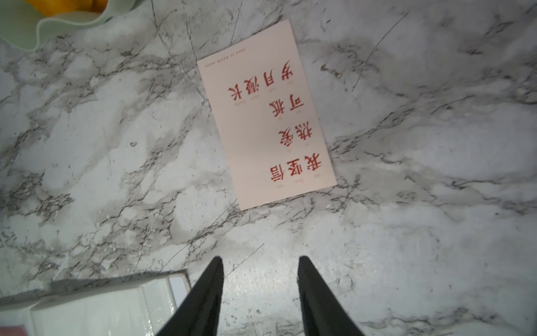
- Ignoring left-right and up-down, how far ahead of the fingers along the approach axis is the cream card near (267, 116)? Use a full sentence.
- Projected onto the approach axis, the distance from the fingertips to the cream card near (267, 116) comes to 0.117 m.
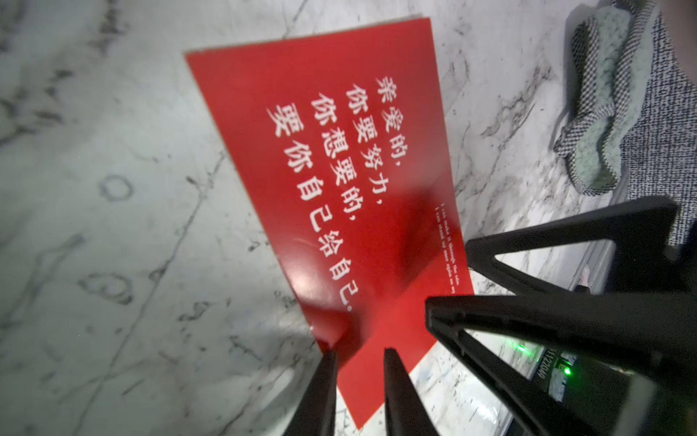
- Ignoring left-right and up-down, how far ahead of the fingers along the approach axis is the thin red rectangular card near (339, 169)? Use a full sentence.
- Projected onto the approach axis, the distance from the fingertips to the thin red rectangular card near (339, 169) comes to 0.017 m.
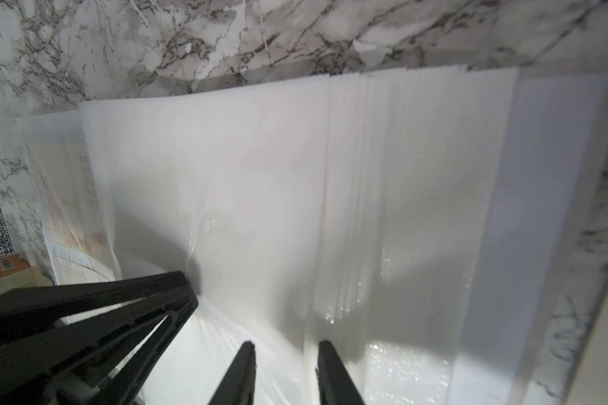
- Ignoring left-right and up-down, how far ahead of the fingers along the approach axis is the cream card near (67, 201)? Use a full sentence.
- Projected onto the approach axis, the distance from the fingertips to the cream card near (67, 201) comes to 0.154 m.
